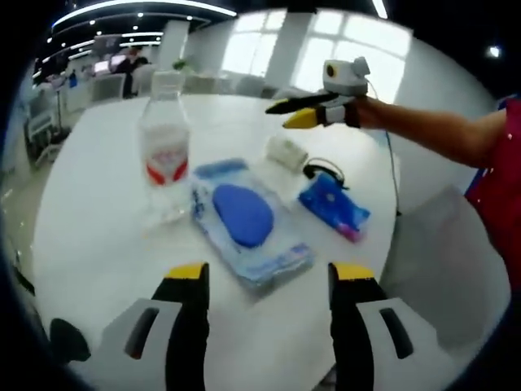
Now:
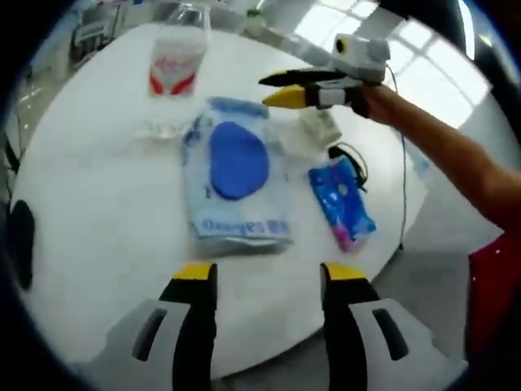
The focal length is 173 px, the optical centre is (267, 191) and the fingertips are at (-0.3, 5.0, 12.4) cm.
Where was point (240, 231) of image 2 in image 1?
[277, 264]
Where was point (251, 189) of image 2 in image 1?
[267, 230]
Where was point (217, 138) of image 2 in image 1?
[219, 202]
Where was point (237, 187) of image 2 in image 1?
[255, 234]
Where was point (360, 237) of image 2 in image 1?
[361, 226]
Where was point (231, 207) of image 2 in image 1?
[260, 251]
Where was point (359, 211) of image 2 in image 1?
[351, 206]
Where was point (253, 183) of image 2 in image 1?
[265, 225]
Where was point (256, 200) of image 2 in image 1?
[275, 237]
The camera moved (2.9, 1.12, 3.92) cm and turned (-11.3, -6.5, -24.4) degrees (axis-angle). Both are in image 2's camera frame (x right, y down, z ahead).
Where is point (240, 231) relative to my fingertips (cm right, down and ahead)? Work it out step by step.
Same point in image 1: (277, 264)
Lens distortion: small
Without the rotation = (277, 264) rotated by (11.3, 6.5, 24.4) degrees = (273, 229)
Parallax in x = 273 − 240 = 33 px
Pixels from centre = 273 − 267 = 6 px
Depth = (focal length × move right − pixels from centre × move ahead) ÷ parallax = (173 × 2.9 − 6 × 3.92) ÷ 33 = (501.7 − 23.52) ÷ 33 = 478.18 ÷ 33 = 14.5 cm
Right of the camera ≈ -2.3 cm
Down from the camera ≈ 3.5 cm
From the fingertips = (right, down, depth) − fingertips = (-2.3, 3.5, 14.5) − (-0.3, 5.0, 12.4) = (-2.0, -1.5, 2.1) cm
Is that point where the fingertips would close? no
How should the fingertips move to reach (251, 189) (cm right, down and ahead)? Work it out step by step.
Same point in image 1: (267, 230)
Lens distortion: small
Without the rotation = (267, 230) rotated by (11.3, 6.5, 24.4) degrees = (277, 197)
Parallax in x = 277 − 251 = 26 px
Pixels from centre = 277 − 267 = 10 px
Depth = (focal length × move right − pixels from centre × move ahead) ÷ parallax = (173 × 2.9 − 10 × 3.92) ÷ 26 = (501.7 − 39.2) ÷ 26 = 462.5 ÷ 26 = 17.8 cm
Right of the camera = (x − centre x) × depth ÷ focal length = (251 − 267) × 17.8 ÷ 173 = -1.6 cm
Down from the camera = (y − centre y) × depth ÷ focal length = (189 − 191) × 17.8 ÷ 173 = -0.2 cm
From the fingertips = (right, down, depth) − fingertips = (-1.6, -0.2, 17.8) − (-0.3, 5.0, 12.4) = (-1.3, -5.2, 5.4) cm
Is that point where the fingertips would close? no
